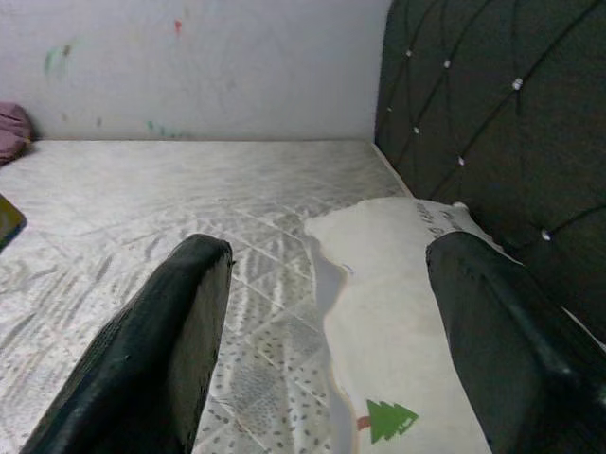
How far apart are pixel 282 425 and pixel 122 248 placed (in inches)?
19.99

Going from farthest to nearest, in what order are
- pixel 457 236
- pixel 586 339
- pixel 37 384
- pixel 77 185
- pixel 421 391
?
1. pixel 77 185
2. pixel 37 384
3. pixel 421 391
4. pixel 457 236
5. pixel 586 339

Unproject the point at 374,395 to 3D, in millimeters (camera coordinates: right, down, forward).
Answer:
(68, 169, 375)

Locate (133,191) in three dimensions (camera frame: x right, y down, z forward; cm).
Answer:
(-45.2, -8.2, 101.5)

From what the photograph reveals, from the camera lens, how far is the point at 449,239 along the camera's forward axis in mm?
99

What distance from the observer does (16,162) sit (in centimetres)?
117.9

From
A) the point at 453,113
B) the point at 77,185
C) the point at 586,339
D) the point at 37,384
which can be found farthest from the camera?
the point at 77,185

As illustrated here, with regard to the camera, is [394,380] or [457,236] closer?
[457,236]

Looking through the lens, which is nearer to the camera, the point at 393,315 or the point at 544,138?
the point at 393,315

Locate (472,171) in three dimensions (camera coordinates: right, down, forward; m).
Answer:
(0.317, -0.096, 0.729)

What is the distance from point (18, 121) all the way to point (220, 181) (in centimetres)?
78.2

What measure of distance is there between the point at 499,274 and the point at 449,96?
82.5 centimetres

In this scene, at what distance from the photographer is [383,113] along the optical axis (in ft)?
4.140

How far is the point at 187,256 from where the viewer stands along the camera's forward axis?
81mm

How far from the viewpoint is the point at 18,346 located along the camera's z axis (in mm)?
564

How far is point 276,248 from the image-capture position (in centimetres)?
80.2

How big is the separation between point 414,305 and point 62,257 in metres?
0.681

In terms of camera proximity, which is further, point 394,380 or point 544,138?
point 544,138

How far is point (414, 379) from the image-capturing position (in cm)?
37.1

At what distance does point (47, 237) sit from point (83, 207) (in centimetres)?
13.6

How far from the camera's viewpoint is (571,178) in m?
0.493

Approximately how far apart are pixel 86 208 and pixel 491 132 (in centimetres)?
89.8

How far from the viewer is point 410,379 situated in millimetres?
372
